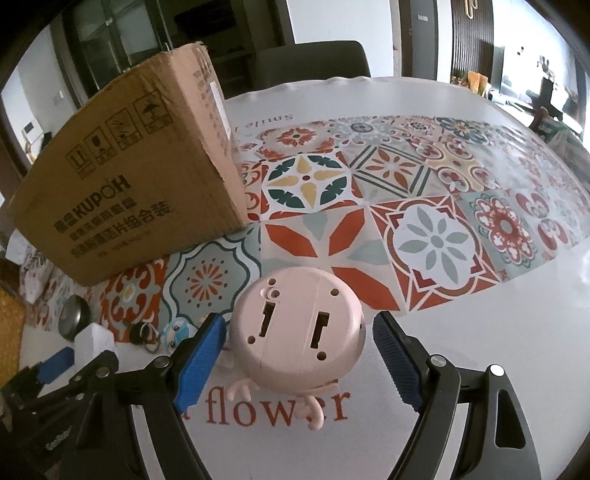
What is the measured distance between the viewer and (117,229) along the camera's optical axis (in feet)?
0.464

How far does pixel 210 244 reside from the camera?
188 millimetres

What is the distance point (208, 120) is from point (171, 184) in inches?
1.94

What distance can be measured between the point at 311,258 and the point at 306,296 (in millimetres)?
55

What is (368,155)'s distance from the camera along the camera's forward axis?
0.745 ft

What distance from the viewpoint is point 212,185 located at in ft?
0.463

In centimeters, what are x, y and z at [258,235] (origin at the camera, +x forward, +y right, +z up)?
(18.4, -3.3, 1.6)

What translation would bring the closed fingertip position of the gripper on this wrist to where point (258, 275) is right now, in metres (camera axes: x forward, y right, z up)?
(0.034, -0.030, 0.021)

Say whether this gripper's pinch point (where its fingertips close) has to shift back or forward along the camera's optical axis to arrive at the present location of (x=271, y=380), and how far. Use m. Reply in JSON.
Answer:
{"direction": "back", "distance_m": 0.039}

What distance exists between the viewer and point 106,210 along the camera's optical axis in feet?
0.406

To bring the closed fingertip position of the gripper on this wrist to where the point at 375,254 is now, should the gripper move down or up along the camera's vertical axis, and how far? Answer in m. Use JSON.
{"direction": "up", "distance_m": 0.037}

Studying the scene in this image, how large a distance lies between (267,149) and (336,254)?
18.0 centimetres

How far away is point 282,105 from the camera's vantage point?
36.6 centimetres

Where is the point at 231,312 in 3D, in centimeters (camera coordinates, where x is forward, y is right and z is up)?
(15.0, -4.7, -4.0)

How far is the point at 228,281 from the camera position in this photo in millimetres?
163

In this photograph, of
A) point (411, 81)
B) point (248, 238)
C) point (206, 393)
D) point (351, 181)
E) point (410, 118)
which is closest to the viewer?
point (206, 393)

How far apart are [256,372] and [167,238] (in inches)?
5.33

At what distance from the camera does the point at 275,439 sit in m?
0.098

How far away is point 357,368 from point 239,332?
0.070 metres

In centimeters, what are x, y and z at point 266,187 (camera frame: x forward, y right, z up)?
(21.8, -3.1, 6.7)

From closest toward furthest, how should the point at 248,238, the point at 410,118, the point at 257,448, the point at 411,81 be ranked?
1. the point at 257,448
2. the point at 248,238
3. the point at 410,118
4. the point at 411,81

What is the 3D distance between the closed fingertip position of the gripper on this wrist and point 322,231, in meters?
0.074

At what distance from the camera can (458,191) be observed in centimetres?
18.0

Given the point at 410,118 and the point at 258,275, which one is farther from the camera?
the point at 410,118

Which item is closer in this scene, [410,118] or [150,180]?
[150,180]

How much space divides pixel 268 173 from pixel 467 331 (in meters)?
0.232
